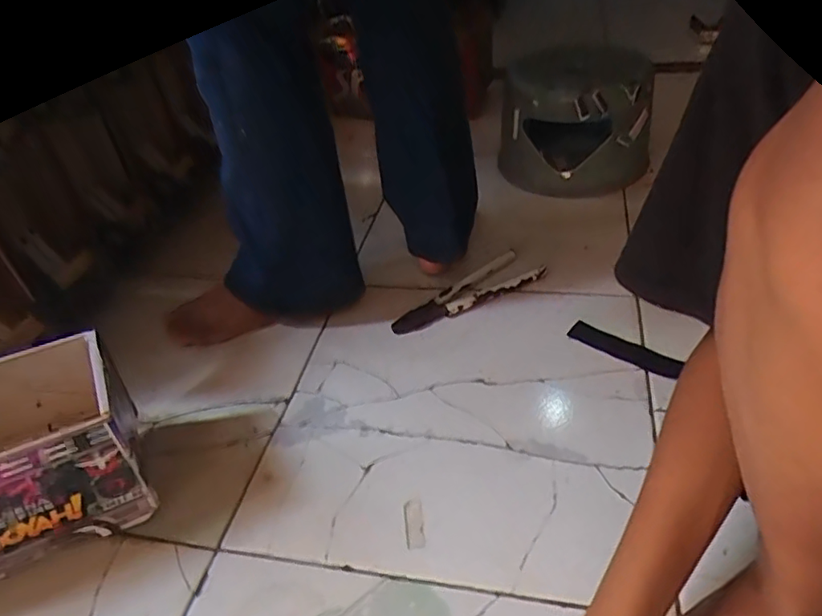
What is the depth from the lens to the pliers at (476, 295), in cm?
75.9
